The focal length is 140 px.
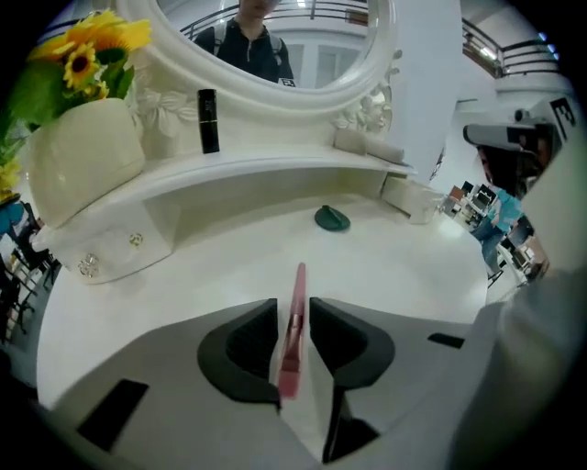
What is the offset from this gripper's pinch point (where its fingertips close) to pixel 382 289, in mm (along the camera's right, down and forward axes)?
(89, 8, 16)

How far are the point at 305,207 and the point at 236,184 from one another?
12.7cm

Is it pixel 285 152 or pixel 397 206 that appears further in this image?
pixel 397 206

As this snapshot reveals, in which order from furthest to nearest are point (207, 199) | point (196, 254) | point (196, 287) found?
point (207, 199)
point (196, 254)
point (196, 287)

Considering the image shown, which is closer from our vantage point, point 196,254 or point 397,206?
point 196,254

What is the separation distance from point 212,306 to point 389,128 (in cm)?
54.1

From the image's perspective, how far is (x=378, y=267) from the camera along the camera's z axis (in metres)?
0.15

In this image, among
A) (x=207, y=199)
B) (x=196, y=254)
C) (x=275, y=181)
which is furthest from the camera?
(x=275, y=181)

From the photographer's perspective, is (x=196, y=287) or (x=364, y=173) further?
(x=364, y=173)

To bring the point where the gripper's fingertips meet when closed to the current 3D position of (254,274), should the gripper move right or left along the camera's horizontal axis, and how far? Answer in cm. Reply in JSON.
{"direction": "left", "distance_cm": 4.5}

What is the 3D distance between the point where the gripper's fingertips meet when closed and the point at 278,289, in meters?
0.02

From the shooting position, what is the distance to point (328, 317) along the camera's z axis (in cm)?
7.1

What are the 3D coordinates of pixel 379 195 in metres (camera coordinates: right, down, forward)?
(0.211, -0.090, 0.297)

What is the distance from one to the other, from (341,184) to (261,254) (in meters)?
0.29

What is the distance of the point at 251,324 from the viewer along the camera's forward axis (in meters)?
0.06

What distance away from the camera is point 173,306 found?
94 millimetres

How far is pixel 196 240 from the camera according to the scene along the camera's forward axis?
0.511ft

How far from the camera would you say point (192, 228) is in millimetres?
169

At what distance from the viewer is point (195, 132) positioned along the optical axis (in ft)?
0.48

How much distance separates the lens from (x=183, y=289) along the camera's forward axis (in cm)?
10.8

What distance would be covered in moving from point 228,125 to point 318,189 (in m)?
0.21

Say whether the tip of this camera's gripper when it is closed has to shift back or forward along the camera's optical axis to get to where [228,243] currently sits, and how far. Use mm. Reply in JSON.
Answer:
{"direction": "forward", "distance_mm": 48}

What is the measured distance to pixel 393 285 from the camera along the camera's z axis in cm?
13.1

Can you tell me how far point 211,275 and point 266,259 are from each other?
59mm

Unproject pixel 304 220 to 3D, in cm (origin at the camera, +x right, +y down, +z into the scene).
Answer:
(2.0, -1.7, 20.7)

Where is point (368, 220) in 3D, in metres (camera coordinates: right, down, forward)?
(0.135, -0.020, 0.226)

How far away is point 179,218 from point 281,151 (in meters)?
0.18
